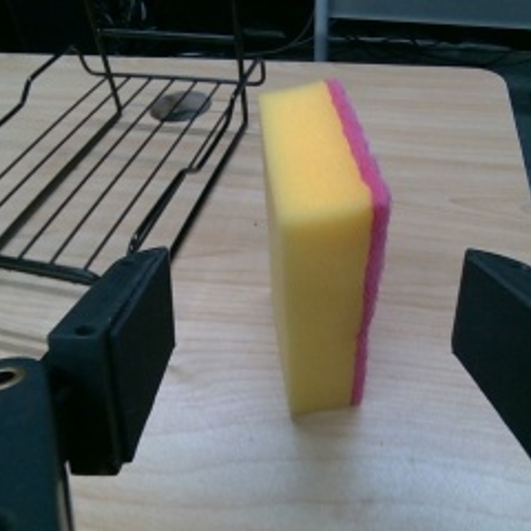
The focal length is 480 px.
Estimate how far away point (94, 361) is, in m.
0.068
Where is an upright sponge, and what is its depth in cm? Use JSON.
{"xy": [324, 237], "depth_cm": 12.5}
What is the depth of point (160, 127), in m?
0.366
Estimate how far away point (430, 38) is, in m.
1.829
